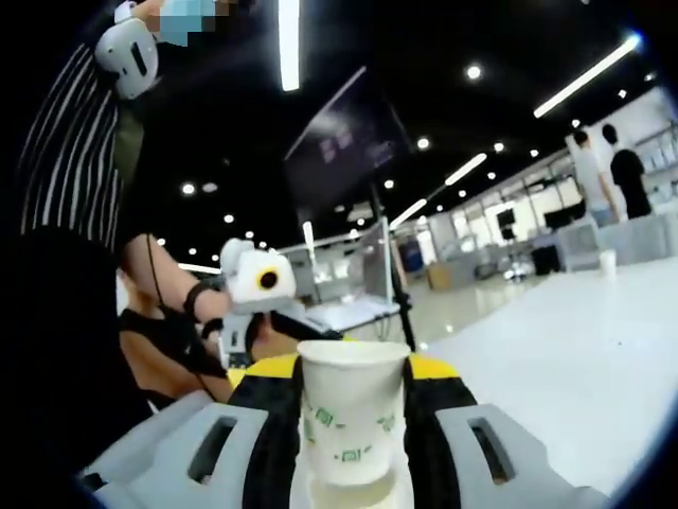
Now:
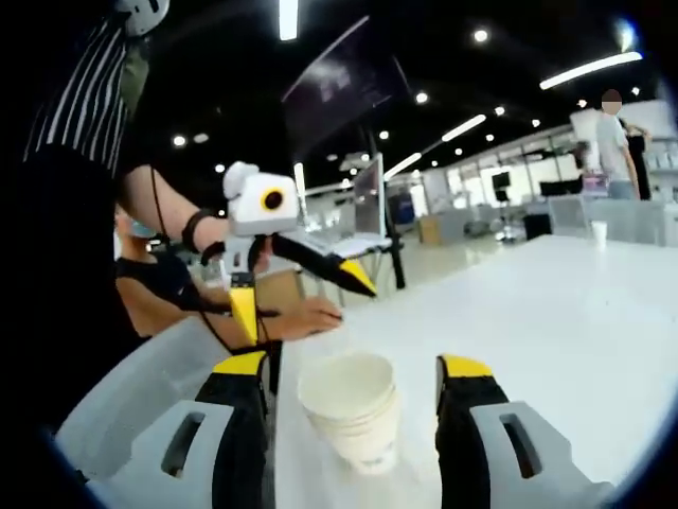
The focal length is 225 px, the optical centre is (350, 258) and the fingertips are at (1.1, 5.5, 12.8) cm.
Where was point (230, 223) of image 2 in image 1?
[228, 299]
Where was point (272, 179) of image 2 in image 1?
[268, 257]
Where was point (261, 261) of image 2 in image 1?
[260, 335]
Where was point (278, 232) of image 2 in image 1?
[275, 310]
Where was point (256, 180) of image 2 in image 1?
[252, 259]
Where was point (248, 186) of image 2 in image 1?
[243, 264]
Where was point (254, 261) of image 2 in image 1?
[253, 337]
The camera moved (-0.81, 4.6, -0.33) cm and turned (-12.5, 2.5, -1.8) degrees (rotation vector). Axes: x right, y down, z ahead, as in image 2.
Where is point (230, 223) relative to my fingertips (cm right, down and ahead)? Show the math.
Match in image 1: (228, 299)
Lens distortion: too large to triangulate
Depth ≈ 23.2 cm
Right of the camera ≈ -13.9 cm
Down from the camera ≈ -4.0 cm
From the fingertips = (right, down, depth) - fingertips = (-13.9, -4.0, 23.2) - (1.1, 5.5, 12.8) = (-15.0, -9.5, 10.4) cm
Would closing now pinch that exact spot? no
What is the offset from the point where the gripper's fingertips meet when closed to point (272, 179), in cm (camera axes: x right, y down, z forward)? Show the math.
Match in image 1: (268, 257)
Lens distortion: too large to triangulate
Depth ≈ 22.6 cm
Right of the camera ≈ -8.5 cm
Down from the camera ≈ -8.6 cm
From the fingertips = (right, down, depth) - fingertips = (-8.5, -8.6, 22.6) - (1.1, 5.5, 12.8) = (-9.6, -14.1, 9.8) cm
Would closing now pinch that exact spot? no
